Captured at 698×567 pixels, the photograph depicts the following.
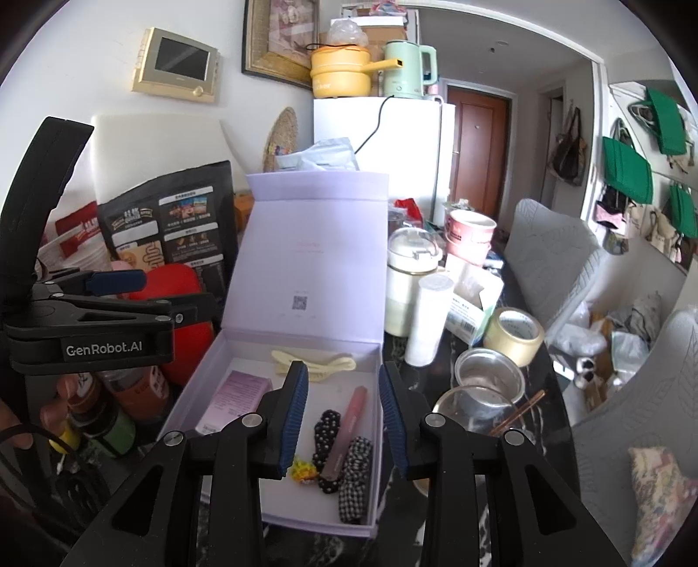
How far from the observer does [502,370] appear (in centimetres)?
31.1

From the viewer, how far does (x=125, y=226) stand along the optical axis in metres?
0.30

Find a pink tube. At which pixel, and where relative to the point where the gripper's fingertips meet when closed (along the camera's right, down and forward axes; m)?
(349, 419), offset (0.006, 0.099, 0.150)

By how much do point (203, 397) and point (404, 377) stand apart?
0.27m

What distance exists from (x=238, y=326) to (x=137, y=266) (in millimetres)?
190

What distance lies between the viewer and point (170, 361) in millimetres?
93

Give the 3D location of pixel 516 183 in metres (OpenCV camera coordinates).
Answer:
(2.149, -1.420, 2.598)

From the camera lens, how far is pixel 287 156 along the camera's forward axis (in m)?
0.55

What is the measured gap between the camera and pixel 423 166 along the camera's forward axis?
831 millimetres

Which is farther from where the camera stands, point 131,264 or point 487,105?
point 487,105

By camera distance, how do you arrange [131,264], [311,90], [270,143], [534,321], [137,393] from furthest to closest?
[311,90]
[270,143]
[534,321]
[131,264]
[137,393]

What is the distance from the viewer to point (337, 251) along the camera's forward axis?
0.38 m

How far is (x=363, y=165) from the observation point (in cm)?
86.8

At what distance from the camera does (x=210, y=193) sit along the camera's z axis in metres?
0.33

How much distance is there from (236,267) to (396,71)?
878mm

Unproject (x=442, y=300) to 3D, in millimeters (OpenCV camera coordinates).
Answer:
(122, 3, 315)

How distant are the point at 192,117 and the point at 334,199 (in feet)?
1.32

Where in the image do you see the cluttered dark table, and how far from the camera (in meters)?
[441,371], 0.365 meters

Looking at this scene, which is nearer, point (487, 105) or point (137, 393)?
point (137, 393)
